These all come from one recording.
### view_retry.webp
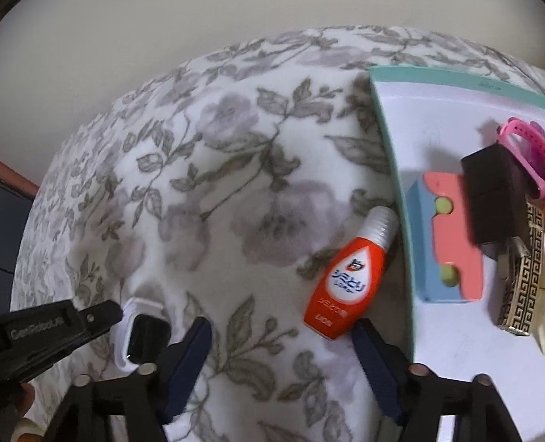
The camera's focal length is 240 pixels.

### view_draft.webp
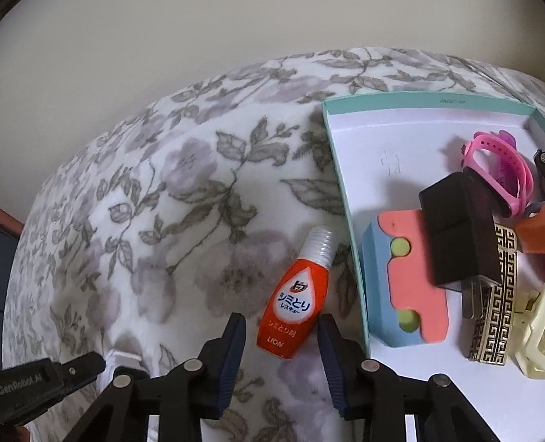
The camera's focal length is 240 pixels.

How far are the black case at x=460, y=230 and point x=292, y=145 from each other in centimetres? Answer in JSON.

{"value_cm": 14}

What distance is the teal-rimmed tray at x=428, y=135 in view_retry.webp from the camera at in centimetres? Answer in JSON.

{"value_cm": 14}

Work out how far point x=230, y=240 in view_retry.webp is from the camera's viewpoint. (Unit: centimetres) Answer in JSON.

{"value_cm": 16}

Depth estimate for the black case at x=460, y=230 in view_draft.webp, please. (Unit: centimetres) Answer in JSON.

{"value_cm": 8}

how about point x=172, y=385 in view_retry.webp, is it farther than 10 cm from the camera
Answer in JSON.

{"value": false}

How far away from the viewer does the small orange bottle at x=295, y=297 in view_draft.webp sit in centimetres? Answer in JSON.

{"value_cm": 11}

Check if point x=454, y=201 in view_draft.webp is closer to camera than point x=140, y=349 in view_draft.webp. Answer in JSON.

{"value": true}

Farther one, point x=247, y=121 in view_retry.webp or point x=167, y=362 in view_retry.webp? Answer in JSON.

{"value": "point x=247, y=121 in view_retry.webp"}

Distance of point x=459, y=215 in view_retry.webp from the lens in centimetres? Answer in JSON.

{"value_cm": 10}

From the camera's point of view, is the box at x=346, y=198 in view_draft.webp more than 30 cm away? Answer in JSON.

{"value": false}

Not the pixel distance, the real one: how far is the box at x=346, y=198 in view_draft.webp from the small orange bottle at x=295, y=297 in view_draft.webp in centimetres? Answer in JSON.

{"value_cm": 6}

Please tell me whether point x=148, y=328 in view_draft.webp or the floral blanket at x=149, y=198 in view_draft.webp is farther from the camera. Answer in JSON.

{"value": "floral blanket at x=149, y=198 in view_draft.webp"}

